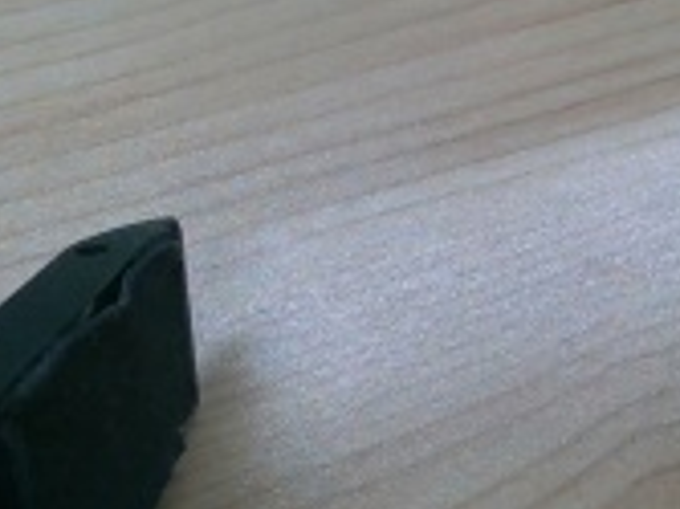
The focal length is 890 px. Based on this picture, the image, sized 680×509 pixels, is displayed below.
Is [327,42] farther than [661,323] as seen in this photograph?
Yes

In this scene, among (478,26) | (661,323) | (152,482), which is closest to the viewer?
(152,482)

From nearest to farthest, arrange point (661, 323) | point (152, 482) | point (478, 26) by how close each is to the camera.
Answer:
1. point (152, 482)
2. point (661, 323)
3. point (478, 26)

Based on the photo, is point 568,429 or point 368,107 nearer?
point 568,429

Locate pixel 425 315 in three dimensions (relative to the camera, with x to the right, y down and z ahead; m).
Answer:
(0.011, 0.007, 0.108)

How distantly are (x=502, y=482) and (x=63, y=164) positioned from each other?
7.1 centimetres

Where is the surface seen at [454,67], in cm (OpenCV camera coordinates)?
(1.6, -2.7, 12.4)

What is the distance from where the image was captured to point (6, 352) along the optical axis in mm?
69

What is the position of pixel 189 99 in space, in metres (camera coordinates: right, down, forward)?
(-0.021, -0.022, 0.126)

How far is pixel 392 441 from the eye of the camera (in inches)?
3.99

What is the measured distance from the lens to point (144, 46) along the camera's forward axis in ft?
0.431

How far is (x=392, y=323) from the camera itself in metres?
0.108

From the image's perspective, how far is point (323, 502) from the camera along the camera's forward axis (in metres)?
0.099

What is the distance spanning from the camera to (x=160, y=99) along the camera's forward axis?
0.415 ft

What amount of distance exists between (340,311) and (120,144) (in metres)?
0.040

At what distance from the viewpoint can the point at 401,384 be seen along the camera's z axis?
104 millimetres

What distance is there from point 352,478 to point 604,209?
0.046 metres

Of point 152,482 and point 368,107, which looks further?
point 368,107

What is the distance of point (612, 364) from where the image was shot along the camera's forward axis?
10.2 centimetres

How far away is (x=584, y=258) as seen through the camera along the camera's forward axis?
0.109 metres

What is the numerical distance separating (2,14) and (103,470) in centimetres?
8.7

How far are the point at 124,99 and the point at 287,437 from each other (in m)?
0.055

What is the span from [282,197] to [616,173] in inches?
1.74
